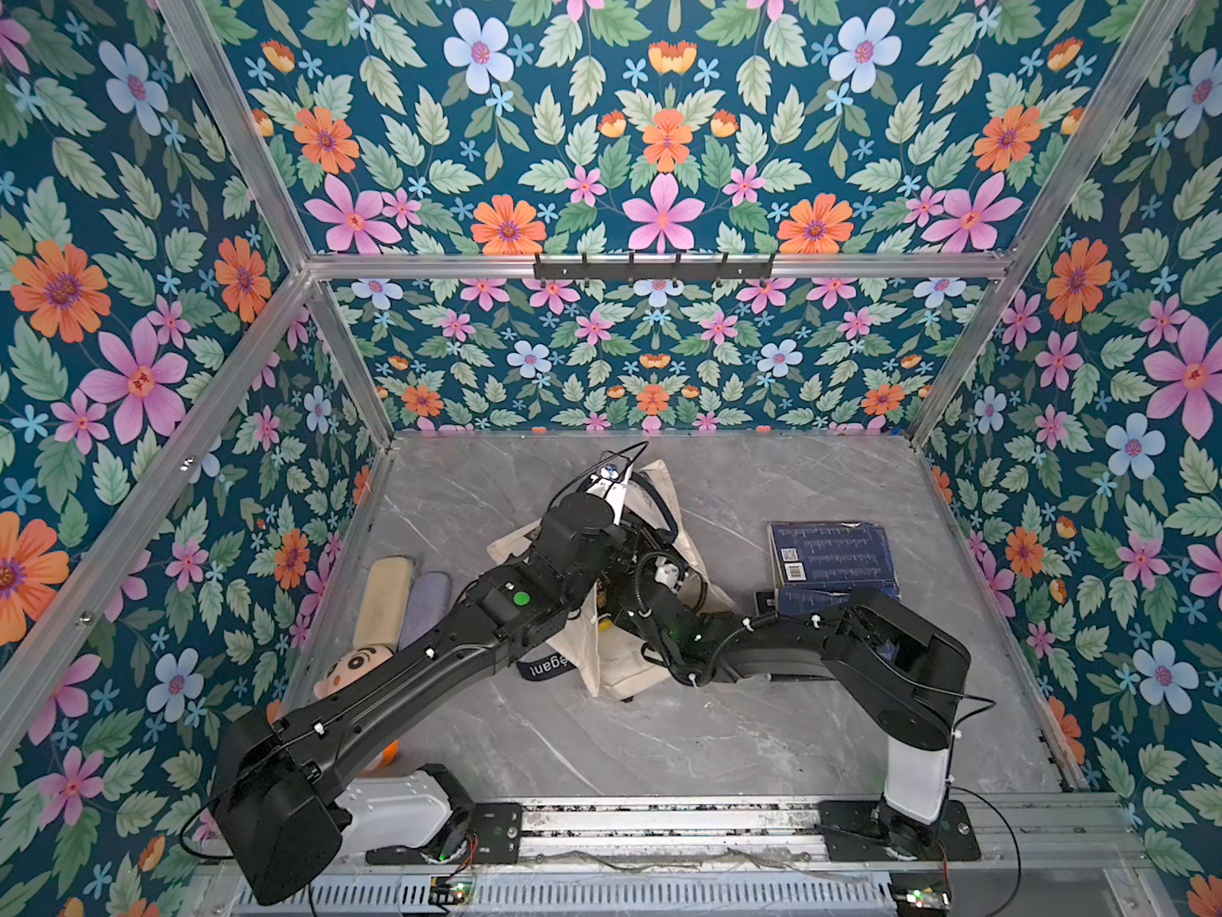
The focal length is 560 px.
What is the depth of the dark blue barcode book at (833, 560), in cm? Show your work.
Actual size: about 21.9 cm
Edge pixels: (771, 560), (895, 560)
Apparent size = 895 - 771 = 124 px
Depth = focal length * actual size / apparent size = 560 * 21.9 / 124 = 98.9 cm
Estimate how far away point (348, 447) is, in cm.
113.7
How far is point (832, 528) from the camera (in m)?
1.011
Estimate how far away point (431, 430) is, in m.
1.259
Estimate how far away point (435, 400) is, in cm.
119.4
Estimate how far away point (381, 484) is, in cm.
117.1
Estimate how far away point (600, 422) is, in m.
1.244
